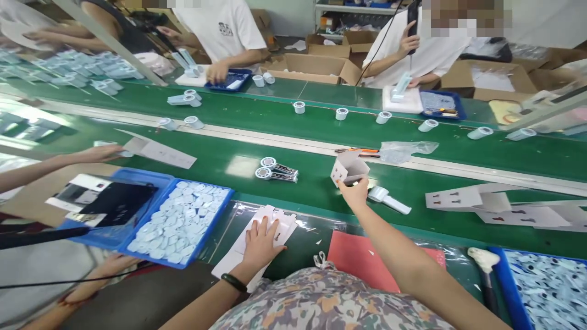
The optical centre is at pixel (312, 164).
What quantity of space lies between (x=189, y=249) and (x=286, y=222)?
1.053ft

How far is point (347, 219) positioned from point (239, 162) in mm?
593

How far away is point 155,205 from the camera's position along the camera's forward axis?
0.544 meters

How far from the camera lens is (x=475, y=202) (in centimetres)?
39.4

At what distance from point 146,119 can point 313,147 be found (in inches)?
33.89

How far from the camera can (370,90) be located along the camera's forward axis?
973 mm

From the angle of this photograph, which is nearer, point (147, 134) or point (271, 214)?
point (271, 214)

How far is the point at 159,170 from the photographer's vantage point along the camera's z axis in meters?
0.713

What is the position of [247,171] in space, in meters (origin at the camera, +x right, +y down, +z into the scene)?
(-0.306, 0.041, 0.681)

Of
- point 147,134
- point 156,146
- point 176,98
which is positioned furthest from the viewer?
point 176,98

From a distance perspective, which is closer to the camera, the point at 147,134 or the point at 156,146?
the point at 156,146

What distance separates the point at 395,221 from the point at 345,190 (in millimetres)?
278

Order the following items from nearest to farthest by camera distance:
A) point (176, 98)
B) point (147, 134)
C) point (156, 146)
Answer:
point (156, 146) → point (147, 134) → point (176, 98)

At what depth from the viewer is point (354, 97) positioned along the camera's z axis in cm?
107.2

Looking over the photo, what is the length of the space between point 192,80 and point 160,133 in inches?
21.12

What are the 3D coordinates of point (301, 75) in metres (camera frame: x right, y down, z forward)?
(-0.075, -0.756, 0.924)

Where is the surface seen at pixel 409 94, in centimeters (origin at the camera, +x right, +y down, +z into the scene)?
(55.3, -53.8, 83.4)

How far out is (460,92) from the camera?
1075 millimetres

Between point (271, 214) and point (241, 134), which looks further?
point (241, 134)

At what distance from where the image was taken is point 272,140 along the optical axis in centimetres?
68.3

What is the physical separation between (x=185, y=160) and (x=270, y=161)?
0.366 meters

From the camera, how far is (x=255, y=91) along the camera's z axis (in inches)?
36.29

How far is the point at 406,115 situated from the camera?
77.5 cm
